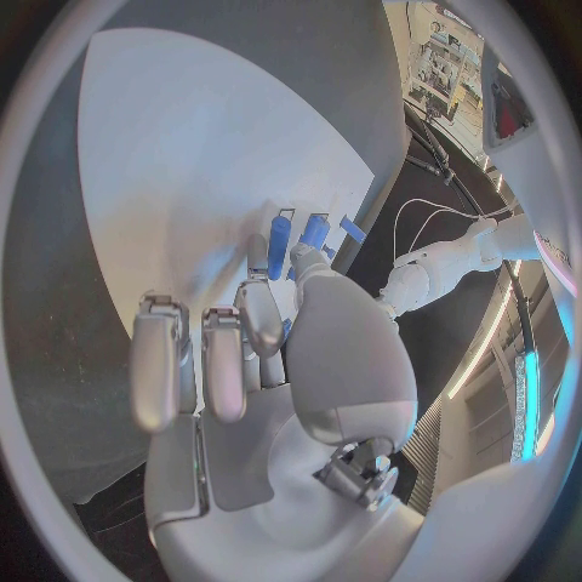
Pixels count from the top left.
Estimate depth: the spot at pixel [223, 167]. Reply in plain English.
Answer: The spot at pixel [223, 167] lies at roughly 3.0 inches from the camera.
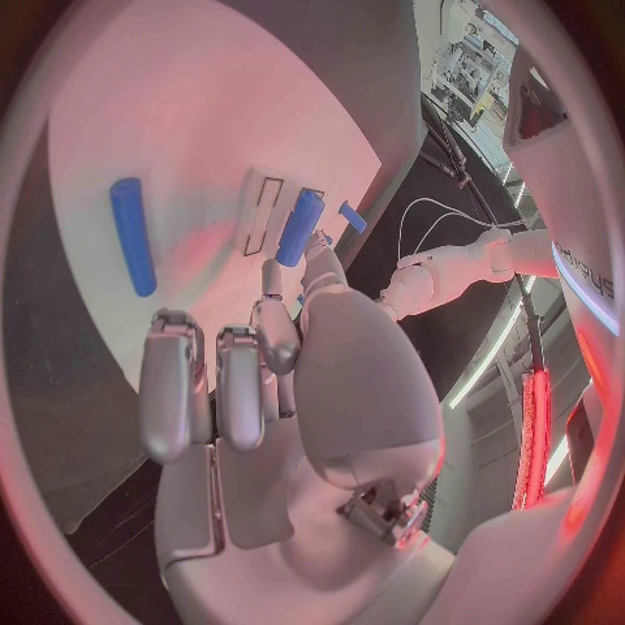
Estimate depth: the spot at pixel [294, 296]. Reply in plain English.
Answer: The spot at pixel [294, 296] lies at roughly 13.9 inches from the camera.
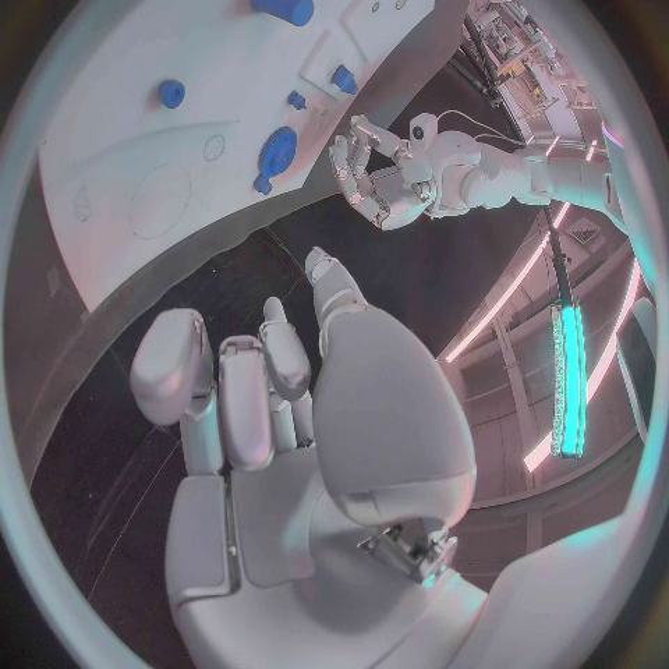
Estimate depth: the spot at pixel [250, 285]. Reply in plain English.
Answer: The spot at pixel [250, 285] lies at roughly 28.7 inches from the camera.
